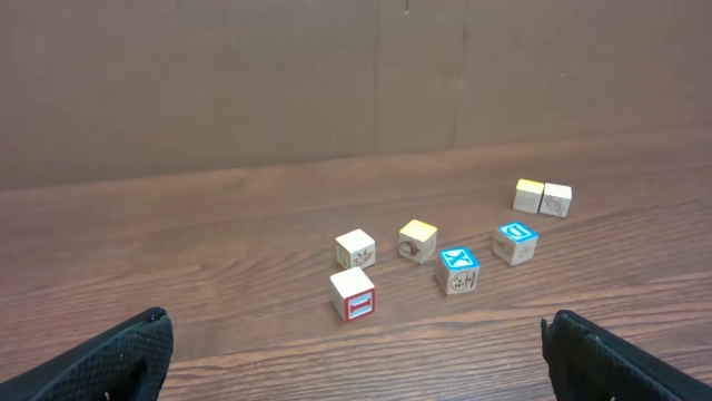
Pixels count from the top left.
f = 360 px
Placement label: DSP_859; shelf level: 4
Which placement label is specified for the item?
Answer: DSP_859
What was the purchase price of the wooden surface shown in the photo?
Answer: The photo cannot show that.
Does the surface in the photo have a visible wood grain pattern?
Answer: Yes, a wood grain pattern is visible on the surface.
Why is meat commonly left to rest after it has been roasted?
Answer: Resting allows the juices to redistribute, so that less liquid is lost when the meat is carved.
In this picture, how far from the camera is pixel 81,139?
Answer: 55.6 cm from the camera.
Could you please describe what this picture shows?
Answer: Several small, light-coloured cubes, some with blue, red or yellow faces, rest on a brown wood-grain surface in front of a plain brownish backdrop, with two dark gripper fingers at the lower corners.
